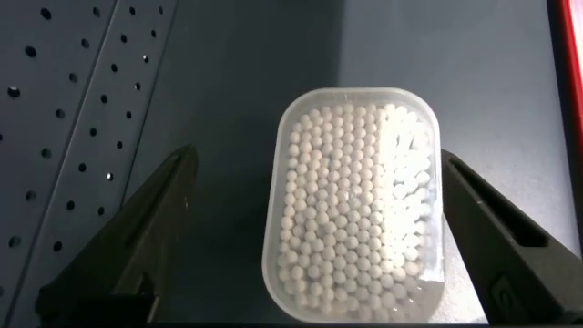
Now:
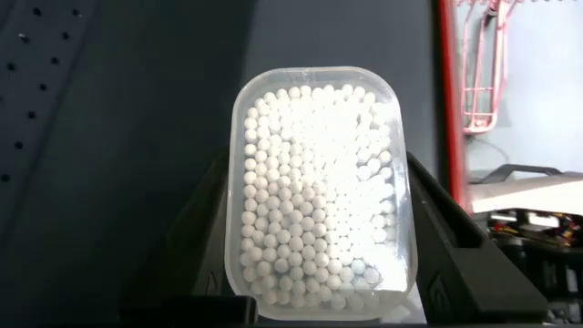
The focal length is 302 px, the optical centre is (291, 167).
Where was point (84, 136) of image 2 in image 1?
hidden
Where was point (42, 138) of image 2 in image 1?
[130, 169]
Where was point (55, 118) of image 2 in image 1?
[140, 147]
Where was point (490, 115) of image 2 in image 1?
hidden
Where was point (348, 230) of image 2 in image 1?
moved
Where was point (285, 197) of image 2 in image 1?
moved
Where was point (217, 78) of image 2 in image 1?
hidden
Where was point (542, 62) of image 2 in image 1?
out of view
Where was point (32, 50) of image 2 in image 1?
[120, 78]
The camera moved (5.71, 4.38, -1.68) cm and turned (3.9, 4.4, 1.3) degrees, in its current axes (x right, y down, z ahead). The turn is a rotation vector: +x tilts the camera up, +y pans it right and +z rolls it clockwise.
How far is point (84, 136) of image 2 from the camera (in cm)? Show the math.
In image 1: hidden, so can't triangulate
Depth by eye ~ 23.9 cm
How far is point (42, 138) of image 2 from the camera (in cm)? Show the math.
In image 1: (130, 169)
Lens distortion: small
With the camera's turn undone = (130, 169) rotated by (-3.9, -4.4, -1.3) degrees = (99, 194)
Parallax in x = 99 - 42 = 57 px
Pixels from centre = 99 - 291 = -192 px
Depth = (focal length * move right - pixels from centre * move ahead) / parallax = (302 * 5.71 - (-192) * (-1.68)) / 57 = (1724.42 - 322.56) / 57 = 1401.86 / 57 = 24.6 cm
